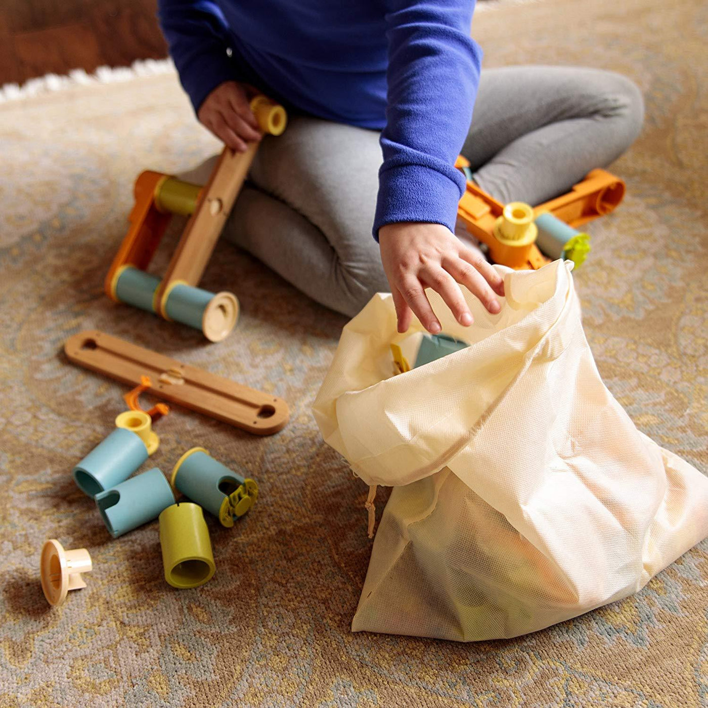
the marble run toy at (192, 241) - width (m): 0.126
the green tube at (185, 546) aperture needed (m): 0.036
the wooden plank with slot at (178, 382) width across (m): 0.033
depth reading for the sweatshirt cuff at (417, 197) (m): 0.780
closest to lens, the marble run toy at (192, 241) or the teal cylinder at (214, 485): teal cylinder
